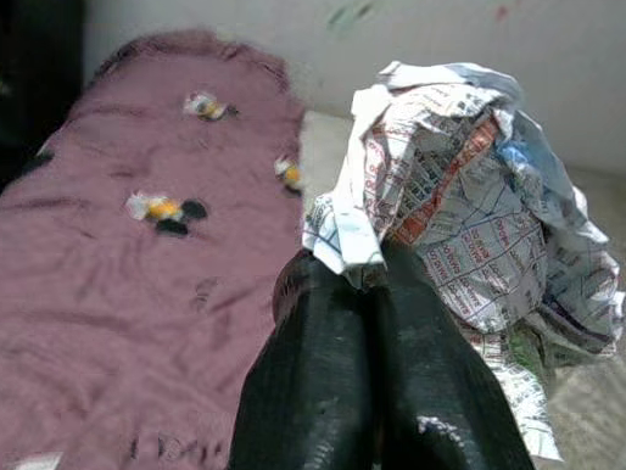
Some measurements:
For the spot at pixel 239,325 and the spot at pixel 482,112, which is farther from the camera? The spot at pixel 239,325
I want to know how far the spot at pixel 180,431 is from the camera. 426 mm
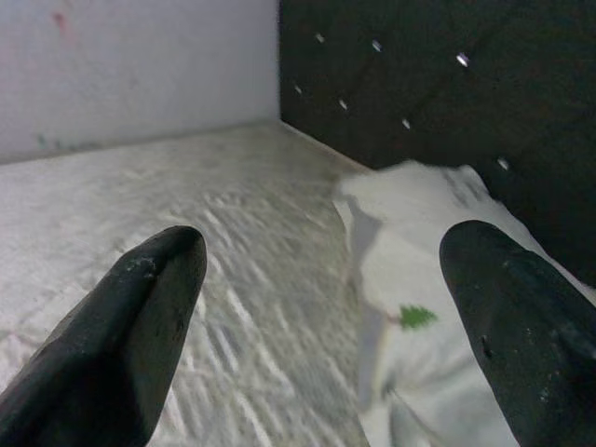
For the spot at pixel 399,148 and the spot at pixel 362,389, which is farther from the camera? The spot at pixel 399,148
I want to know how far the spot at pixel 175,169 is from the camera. 1091 mm
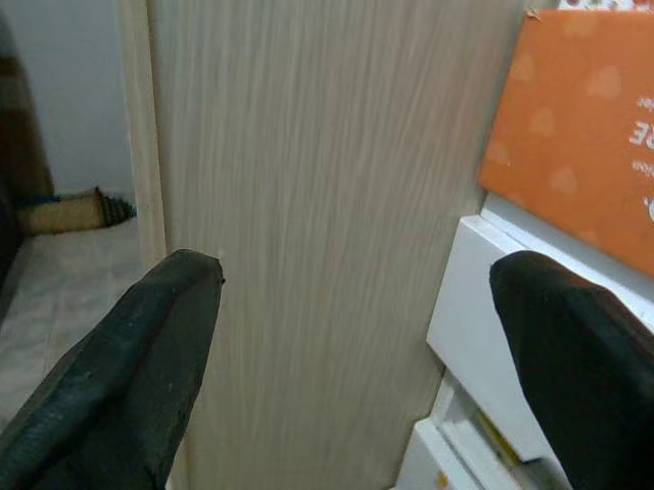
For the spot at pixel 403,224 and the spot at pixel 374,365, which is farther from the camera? The spot at pixel 374,365
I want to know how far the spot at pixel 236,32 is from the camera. 242 mm
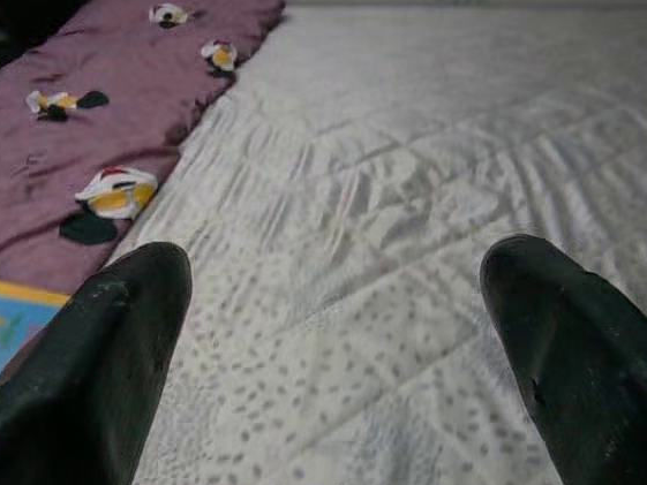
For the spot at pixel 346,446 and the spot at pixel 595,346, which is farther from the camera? The spot at pixel 346,446
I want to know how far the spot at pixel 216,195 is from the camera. 553 mm
